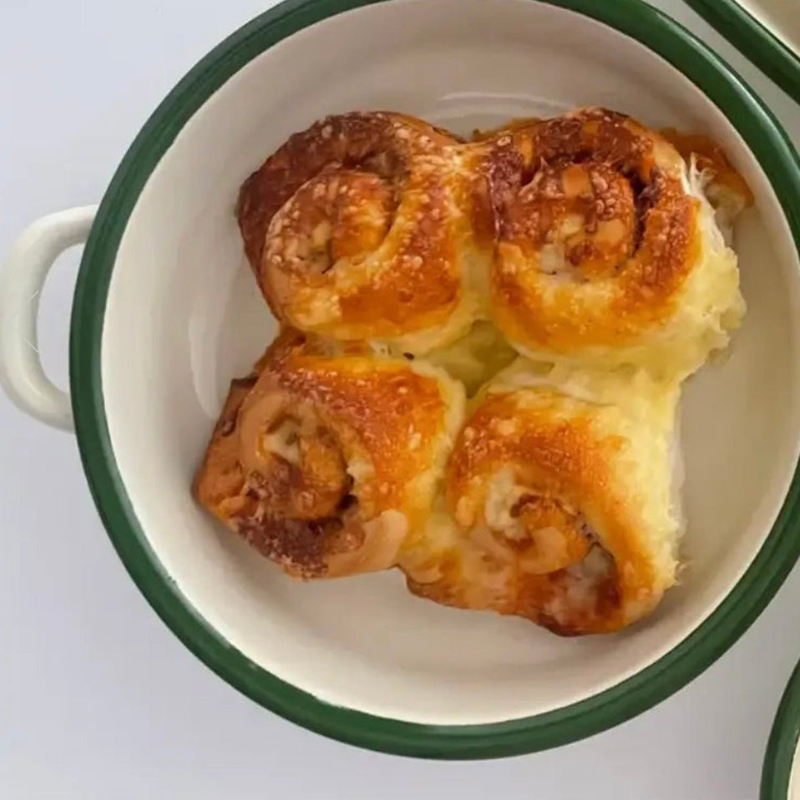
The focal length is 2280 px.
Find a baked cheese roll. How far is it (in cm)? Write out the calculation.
Location: (559, 499)
Edges: (474, 607), (653, 378)
Apparent span = √((653 - 474)² + (607 - 378)²) = 291 px
Physical span ≈ 7.6 cm
Distance from the camera = focal length × physical span / apparent span = 2280 × 7.6 / 291 = 59.5 cm
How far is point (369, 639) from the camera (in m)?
0.640
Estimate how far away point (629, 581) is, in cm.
59.0
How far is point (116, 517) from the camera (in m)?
0.600
